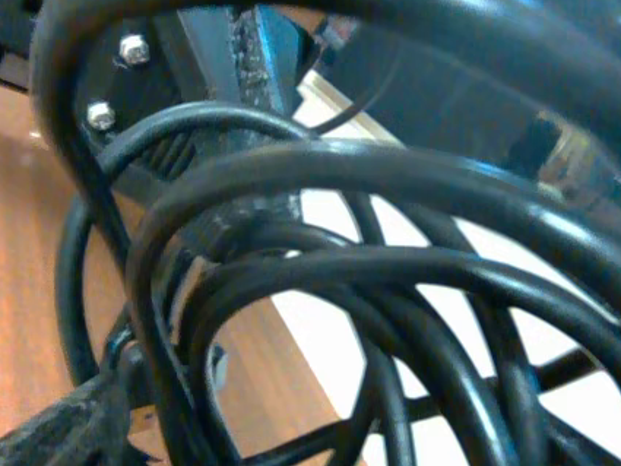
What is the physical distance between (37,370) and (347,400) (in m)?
0.46

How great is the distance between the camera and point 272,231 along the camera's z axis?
96 millimetres

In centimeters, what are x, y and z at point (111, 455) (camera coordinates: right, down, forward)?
(-3.5, 4.0, 8.4)

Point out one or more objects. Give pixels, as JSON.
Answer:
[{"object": "cables", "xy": [398, 275]}]

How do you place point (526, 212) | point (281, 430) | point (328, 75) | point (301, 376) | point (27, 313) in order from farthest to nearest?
point (328, 75) > point (301, 376) > point (281, 430) > point (27, 313) > point (526, 212)

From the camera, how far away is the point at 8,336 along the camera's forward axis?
543mm

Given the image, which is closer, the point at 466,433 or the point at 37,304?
the point at 466,433

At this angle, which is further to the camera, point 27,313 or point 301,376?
point 301,376

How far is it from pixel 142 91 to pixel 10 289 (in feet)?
1.92

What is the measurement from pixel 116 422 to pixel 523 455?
6.9 cm

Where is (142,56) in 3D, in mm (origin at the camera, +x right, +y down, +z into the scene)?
(-45, -48, 126)

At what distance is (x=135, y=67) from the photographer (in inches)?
5.08

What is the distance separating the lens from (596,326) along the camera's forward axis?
0.254ft

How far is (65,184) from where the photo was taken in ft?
2.82

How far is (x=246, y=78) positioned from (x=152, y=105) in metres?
0.03

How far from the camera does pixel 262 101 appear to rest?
13.1 cm

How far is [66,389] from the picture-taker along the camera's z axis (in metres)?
0.53

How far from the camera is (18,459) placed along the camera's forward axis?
0.201ft
